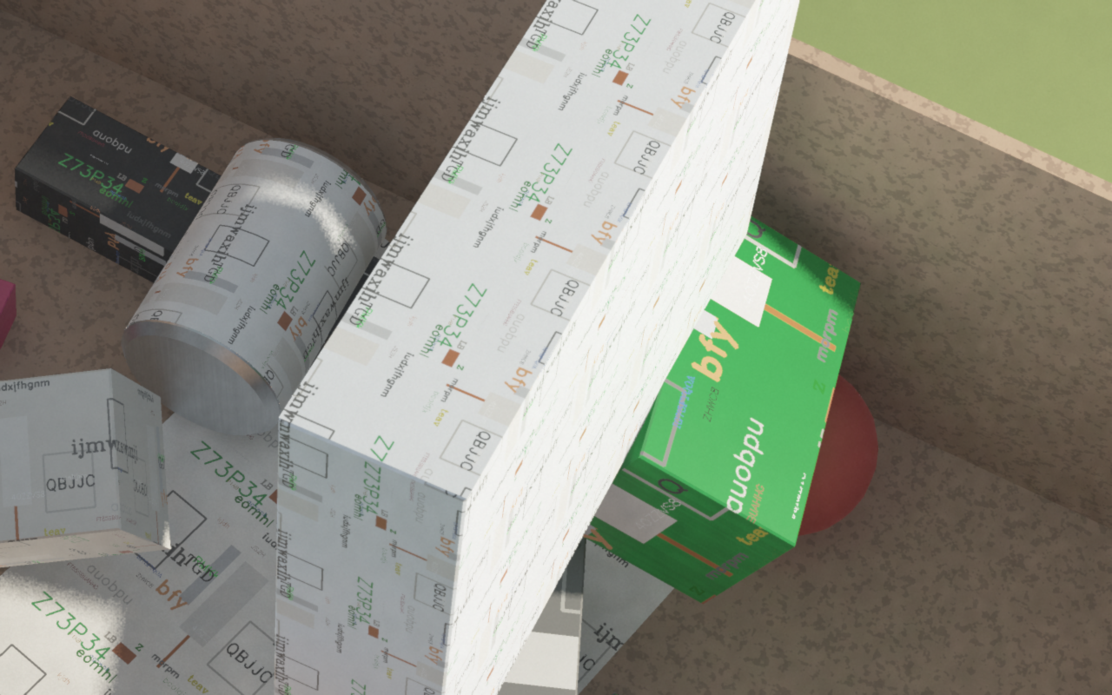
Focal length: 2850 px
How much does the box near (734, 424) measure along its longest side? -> 14.5 centimetres
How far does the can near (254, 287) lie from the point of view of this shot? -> 116.9 centimetres
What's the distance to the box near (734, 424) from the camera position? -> 108.3 centimetres
